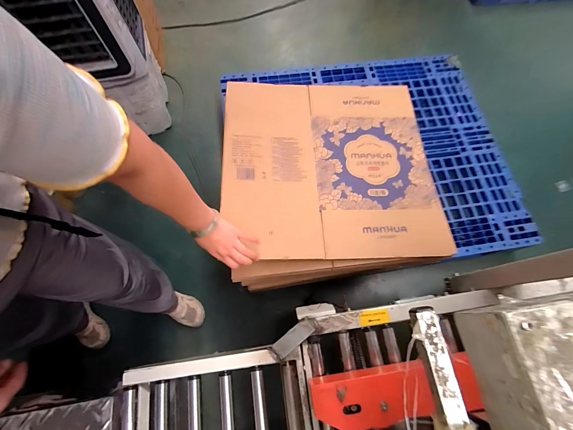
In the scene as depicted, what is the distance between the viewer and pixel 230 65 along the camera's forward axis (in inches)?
64.71

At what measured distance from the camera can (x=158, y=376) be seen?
659 millimetres

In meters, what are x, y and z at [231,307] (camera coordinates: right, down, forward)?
(-0.261, 0.441, 1.314)

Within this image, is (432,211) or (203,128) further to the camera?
(203,128)

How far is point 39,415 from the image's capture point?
2.047 ft

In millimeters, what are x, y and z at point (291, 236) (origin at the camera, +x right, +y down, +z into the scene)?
(14, 53, 697)

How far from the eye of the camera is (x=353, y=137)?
33.29 inches

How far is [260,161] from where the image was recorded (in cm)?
77.2

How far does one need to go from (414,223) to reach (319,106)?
1.495 feet

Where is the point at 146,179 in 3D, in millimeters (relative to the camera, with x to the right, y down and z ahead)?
(-188, -48, 377)

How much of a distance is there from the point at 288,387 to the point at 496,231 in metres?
1.109

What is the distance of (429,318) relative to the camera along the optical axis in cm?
30.0

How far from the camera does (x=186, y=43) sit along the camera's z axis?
66.35 inches

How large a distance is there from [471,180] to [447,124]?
12.61 inches

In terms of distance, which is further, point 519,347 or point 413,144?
point 413,144

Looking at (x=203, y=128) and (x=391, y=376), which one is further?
(x=203, y=128)

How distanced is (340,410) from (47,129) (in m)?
0.632

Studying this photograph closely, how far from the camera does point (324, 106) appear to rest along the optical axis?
0.866 m

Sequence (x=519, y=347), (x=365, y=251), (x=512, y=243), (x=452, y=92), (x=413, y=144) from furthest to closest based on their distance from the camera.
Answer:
(x=452, y=92), (x=512, y=243), (x=413, y=144), (x=365, y=251), (x=519, y=347)

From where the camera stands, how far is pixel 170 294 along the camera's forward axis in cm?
104.2

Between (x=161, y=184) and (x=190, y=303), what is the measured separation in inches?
34.84

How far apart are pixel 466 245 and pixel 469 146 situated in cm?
50.8

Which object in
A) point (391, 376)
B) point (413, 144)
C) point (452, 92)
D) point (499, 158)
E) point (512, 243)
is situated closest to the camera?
point (391, 376)
